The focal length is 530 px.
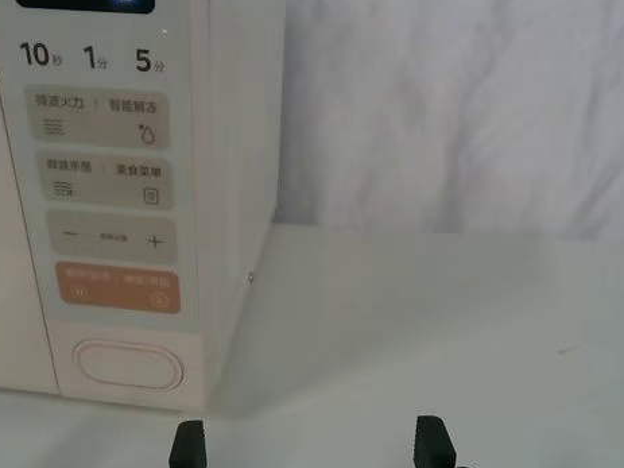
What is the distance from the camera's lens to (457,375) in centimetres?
34.0

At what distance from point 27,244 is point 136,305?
0.056 meters

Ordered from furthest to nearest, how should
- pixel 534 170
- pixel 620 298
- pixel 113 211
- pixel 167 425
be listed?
pixel 534 170 > pixel 620 298 > pixel 167 425 > pixel 113 211

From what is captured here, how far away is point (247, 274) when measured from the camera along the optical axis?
0.371m

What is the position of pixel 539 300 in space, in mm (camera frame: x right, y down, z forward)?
(183, 53, 434)

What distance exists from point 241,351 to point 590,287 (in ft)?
1.002

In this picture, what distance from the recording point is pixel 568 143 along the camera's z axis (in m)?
0.572

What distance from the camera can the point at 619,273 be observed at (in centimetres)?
48.4

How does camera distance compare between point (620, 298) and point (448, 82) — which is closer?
point (620, 298)

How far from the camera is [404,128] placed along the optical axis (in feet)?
1.838

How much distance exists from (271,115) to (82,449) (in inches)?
10.62

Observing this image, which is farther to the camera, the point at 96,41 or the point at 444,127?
the point at 444,127

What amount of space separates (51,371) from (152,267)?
0.092 metres

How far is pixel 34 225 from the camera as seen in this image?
229 mm

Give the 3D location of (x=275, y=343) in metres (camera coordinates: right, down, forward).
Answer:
(-0.025, 0.074, 0.355)

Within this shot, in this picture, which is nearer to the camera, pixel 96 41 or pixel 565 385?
pixel 96 41

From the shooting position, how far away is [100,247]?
0.231 m

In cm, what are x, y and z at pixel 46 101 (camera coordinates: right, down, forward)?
(-10.4, -5.2, 20.5)

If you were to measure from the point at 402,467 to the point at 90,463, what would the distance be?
0.158 metres

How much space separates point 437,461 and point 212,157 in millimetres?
145

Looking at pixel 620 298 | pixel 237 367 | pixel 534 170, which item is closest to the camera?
pixel 237 367

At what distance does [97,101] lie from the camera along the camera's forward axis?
0.204m

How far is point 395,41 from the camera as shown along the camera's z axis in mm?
525
